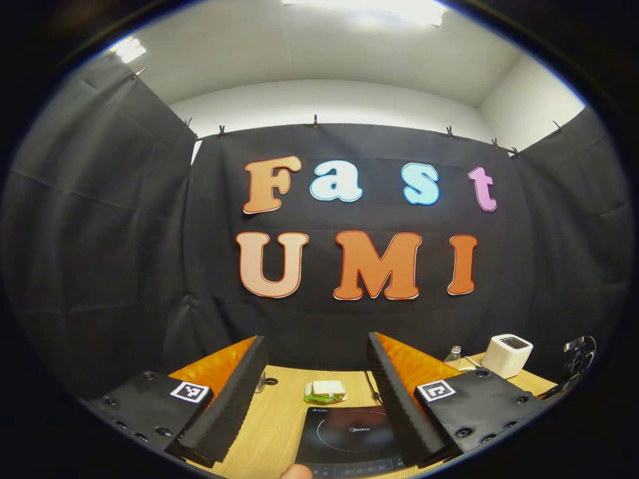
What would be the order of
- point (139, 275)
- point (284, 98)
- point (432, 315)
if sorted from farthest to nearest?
point (284, 98) → point (432, 315) → point (139, 275)

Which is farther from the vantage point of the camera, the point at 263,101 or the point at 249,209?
the point at 263,101

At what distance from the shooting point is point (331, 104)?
1.515m

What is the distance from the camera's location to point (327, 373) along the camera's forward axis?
0.698m

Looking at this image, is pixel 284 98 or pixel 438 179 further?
pixel 284 98

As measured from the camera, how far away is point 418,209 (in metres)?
0.797

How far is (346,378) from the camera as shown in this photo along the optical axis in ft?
2.140

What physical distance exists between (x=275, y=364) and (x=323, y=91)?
7.711 feet

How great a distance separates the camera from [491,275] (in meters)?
0.692

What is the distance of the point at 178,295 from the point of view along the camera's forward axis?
28.90 inches

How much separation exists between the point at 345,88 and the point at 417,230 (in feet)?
5.823

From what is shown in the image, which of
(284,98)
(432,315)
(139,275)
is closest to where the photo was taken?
(139,275)

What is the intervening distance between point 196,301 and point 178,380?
36.11 inches

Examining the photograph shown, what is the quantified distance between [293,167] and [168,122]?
0.688 metres

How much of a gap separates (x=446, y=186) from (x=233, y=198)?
0.952m

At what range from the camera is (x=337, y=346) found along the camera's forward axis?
30.60 inches

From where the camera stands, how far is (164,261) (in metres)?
0.692

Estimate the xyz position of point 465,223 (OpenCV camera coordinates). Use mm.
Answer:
(628, -80, 757)

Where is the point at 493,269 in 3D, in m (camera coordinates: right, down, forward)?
(0.764, 0.143, 0.693)

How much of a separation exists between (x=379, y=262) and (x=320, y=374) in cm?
56.4

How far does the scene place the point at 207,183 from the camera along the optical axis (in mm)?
904

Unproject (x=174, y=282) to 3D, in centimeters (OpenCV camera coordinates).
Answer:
(-60.7, 20.4, 72.5)
